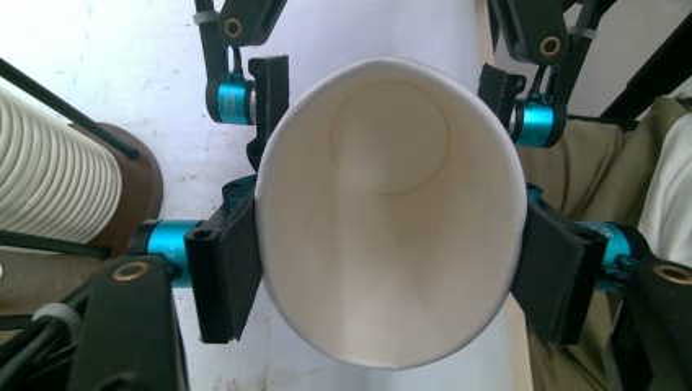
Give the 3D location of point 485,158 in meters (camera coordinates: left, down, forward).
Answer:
(-0.035, -0.009, 0.088)

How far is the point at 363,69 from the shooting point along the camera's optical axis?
0.230 feet

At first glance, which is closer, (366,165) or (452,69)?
(366,165)

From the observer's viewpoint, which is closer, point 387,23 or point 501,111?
point 501,111

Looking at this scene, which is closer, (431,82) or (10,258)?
(431,82)

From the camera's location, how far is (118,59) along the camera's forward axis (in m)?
0.27

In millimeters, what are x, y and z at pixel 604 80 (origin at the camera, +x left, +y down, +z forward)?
(-671, -299, 912)

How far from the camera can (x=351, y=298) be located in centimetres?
10.0

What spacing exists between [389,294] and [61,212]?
0.595 feet

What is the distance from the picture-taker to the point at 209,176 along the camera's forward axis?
0.778 feet

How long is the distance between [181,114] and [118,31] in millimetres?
96

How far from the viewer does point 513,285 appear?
0.09 meters

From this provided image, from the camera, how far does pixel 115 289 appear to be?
0.06 m

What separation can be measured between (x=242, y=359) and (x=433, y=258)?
0.15 m

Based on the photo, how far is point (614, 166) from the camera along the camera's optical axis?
1.021 ft

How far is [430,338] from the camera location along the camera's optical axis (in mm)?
92

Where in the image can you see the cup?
(390, 220)

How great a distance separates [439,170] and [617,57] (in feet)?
3.63
